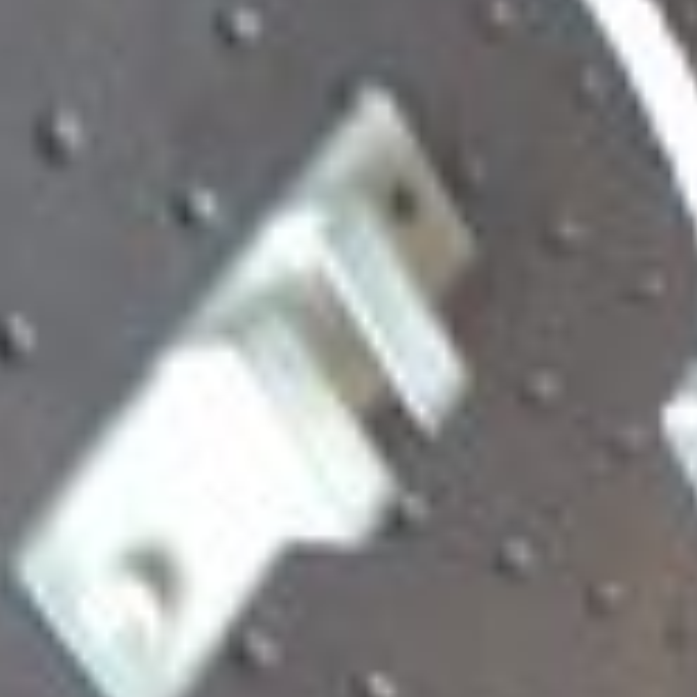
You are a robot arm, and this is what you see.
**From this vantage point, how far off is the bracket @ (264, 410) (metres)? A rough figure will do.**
0.16

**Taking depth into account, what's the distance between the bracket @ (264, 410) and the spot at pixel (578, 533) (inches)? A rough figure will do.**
3

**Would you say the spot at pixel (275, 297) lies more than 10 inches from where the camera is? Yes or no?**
No

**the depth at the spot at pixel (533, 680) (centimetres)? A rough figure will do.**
22

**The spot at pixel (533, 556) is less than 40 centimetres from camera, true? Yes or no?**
Yes

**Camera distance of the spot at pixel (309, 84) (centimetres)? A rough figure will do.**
20

